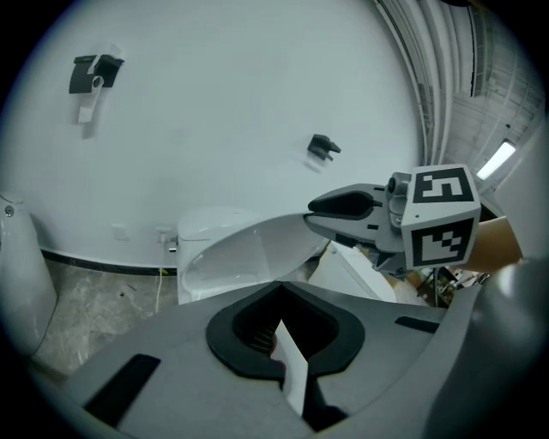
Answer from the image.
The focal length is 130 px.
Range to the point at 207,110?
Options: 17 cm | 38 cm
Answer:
38 cm
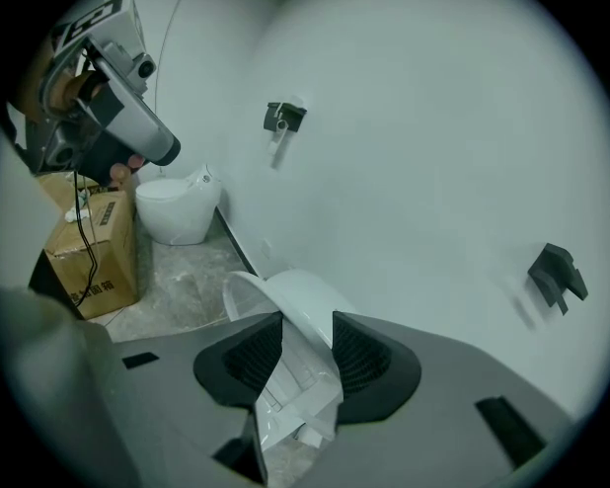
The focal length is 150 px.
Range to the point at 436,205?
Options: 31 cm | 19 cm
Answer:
31 cm
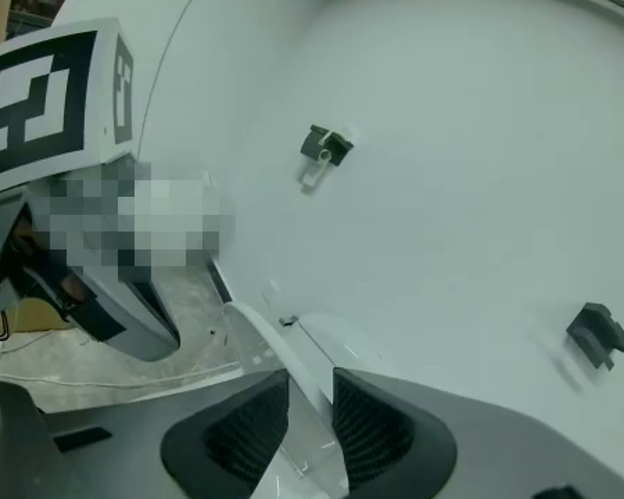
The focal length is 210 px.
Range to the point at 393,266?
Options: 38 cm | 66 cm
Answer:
66 cm
